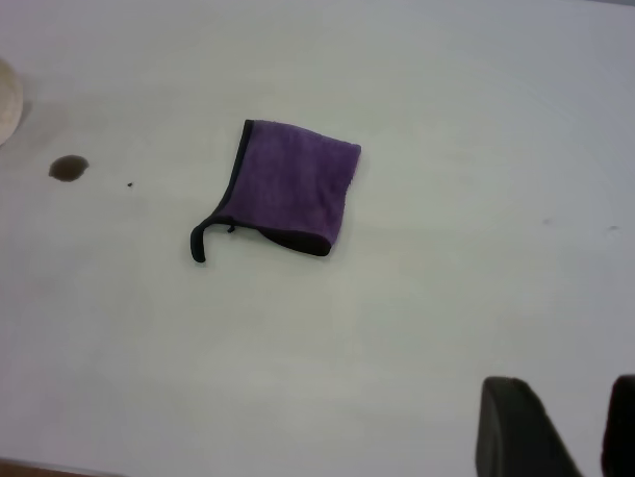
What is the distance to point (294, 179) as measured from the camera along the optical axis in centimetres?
57.3

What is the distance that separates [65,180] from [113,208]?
0.056 metres

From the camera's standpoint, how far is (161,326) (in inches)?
19.79

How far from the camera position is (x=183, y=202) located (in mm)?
566

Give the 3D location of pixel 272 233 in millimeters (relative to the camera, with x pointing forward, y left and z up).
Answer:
(537, 38, 4)

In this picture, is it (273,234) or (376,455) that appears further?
(273,234)

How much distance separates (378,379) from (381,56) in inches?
13.93

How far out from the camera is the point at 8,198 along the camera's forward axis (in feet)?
1.842

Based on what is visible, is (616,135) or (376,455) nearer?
(376,455)

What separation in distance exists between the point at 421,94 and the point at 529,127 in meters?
0.111

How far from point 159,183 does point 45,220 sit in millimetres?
101

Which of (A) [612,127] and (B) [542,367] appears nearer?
(B) [542,367]

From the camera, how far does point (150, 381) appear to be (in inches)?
18.85

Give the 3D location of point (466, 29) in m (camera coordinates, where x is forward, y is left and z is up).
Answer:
(0.699, -0.163, 0.228)

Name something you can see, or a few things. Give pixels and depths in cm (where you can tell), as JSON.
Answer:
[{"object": "cup", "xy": [2, 102]}, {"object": "coffee stain", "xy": [70, 168], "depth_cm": 58.1}, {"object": "white table", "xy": [458, 304], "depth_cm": 52.3}, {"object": "purple rag", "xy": [291, 190], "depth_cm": 56.7}]

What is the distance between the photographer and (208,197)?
57.0 cm

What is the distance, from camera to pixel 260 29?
68.6 cm

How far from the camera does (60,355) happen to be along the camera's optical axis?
0.487 meters
